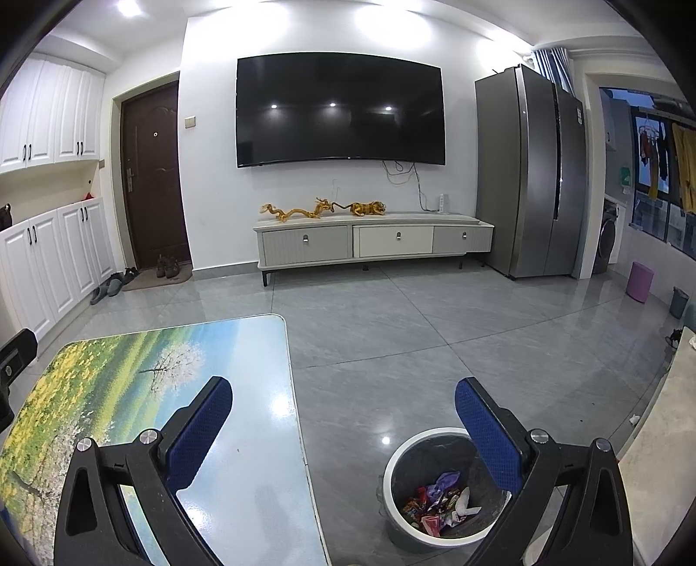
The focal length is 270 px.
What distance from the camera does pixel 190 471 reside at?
0.220 feet

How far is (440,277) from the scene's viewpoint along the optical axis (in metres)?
1.868

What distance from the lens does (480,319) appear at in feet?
4.384

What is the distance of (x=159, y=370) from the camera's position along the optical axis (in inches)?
13.16

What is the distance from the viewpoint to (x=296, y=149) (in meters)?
1.602

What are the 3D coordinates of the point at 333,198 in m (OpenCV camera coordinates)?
(-0.073, -0.770, 1.864)

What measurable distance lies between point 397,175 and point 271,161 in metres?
0.950

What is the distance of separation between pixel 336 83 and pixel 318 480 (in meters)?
2.172

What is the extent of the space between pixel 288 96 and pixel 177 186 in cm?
143.8

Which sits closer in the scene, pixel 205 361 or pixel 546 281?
pixel 205 361

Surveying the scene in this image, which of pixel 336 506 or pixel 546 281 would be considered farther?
pixel 546 281

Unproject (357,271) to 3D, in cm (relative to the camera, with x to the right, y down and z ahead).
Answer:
(10.0, -23.4, 196.9)

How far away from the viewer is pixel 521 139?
4.384 feet

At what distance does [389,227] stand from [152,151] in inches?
96.00

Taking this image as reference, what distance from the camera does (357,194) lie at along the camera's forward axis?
1.881 metres

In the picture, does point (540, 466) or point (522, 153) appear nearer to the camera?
point (540, 466)

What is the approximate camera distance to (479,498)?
40.0cm
